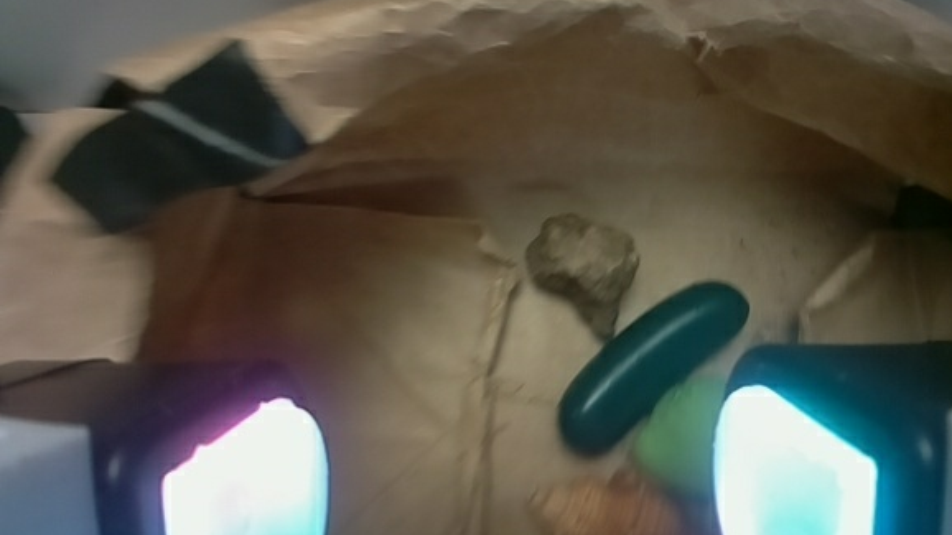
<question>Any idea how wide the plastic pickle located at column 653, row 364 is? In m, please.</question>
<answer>approx. 0.022 m</answer>
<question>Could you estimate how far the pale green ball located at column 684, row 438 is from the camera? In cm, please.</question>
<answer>approx. 15.5 cm</answer>
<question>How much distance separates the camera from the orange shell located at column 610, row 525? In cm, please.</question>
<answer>approx. 15.1 cm</answer>
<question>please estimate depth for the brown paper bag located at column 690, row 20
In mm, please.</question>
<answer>approx. 117 mm</answer>
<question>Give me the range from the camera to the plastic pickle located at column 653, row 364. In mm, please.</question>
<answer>approx. 165 mm</answer>
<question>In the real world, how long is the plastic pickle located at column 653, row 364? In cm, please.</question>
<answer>approx. 7.2 cm</answer>
